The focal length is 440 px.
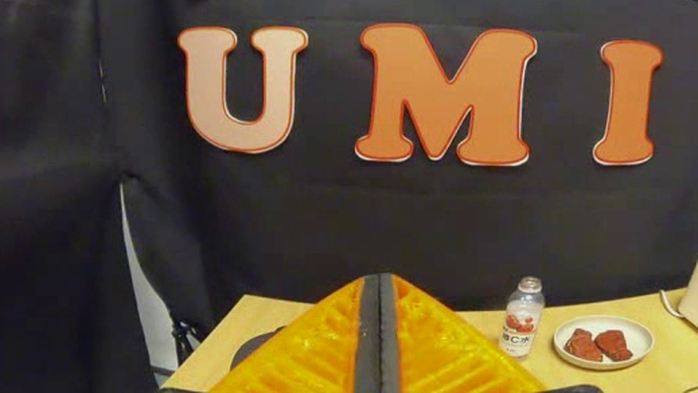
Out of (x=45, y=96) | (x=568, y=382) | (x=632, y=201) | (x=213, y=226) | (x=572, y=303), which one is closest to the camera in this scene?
(x=568, y=382)

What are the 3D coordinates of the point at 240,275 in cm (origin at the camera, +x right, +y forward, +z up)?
(-28.9, 112.5, -25.0)

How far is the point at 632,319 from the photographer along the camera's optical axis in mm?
767

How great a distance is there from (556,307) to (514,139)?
460 mm

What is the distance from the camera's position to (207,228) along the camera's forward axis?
3.665 ft

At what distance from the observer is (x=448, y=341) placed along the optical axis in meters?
0.111

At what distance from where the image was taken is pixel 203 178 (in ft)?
3.424

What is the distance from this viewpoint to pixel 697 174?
0.801 metres

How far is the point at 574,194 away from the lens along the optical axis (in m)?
0.863

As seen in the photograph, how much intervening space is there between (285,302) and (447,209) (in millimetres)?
441

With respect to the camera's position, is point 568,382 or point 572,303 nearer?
point 568,382

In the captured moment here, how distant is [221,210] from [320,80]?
449mm

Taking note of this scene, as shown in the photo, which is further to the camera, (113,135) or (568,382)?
(113,135)

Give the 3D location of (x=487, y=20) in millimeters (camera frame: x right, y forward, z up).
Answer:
(288, 781, 399)

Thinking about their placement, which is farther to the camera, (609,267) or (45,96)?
(609,267)

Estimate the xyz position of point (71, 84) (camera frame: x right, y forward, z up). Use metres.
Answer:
(-0.667, 0.843, 0.259)

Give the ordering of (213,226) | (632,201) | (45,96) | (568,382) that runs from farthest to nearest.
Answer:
(213,226)
(632,201)
(45,96)
(568,382)

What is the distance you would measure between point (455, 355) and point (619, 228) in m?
0.974

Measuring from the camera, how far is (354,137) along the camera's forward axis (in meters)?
0.898

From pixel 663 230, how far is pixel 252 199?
999mm

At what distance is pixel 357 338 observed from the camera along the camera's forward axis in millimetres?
116

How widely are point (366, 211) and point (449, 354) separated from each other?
84.3 cm

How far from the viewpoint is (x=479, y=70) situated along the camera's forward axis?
0.810 metres
